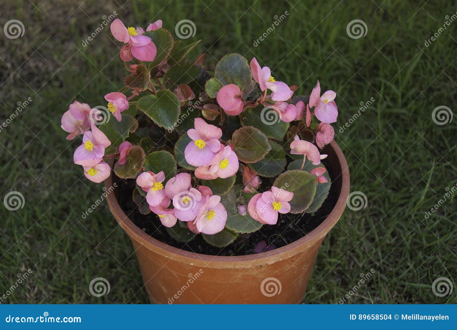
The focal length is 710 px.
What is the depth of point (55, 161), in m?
0.843
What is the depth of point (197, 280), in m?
0.603
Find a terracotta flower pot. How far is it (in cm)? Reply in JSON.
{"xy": [233, 270], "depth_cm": 58.3}
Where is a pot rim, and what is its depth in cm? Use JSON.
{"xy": [236, 260], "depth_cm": 56.7}
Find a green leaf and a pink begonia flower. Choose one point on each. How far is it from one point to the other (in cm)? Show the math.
Green leaf: at (320, 186), depth ≈ 58.6 cm
Pink begonia flower: at (184, 197), depth ≈ 53.4 cm
Difference in the image plane ≈ 11.0 cm
Depth difference = 58.6 - 53.4 = 5.2 cm
Total distance = sqrt(difference in the image plane^2 + depth difference^2) = sqrt(11.0^2 + 5.2^2) = 12.2 cm
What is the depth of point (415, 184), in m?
0.791
